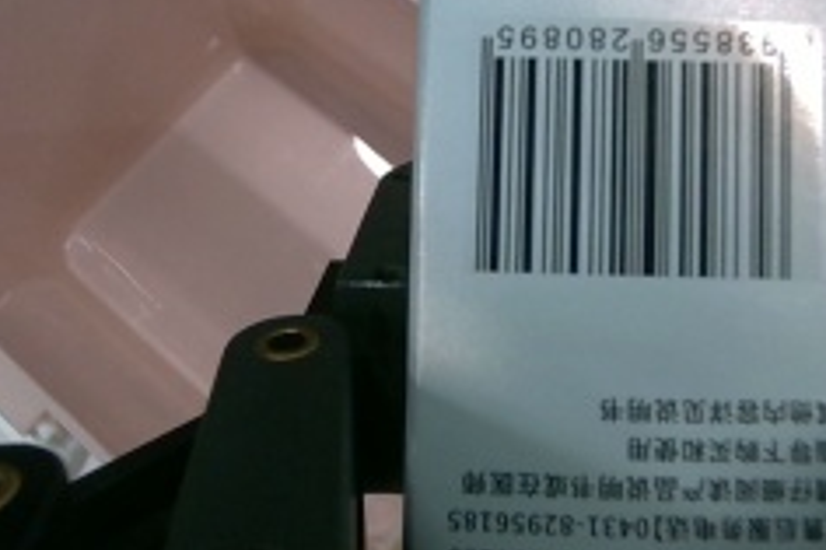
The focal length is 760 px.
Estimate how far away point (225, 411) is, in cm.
6.2
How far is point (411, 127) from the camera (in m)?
0.344
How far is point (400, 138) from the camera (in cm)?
35.2
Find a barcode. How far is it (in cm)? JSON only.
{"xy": [635, 134], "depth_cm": 6.9}
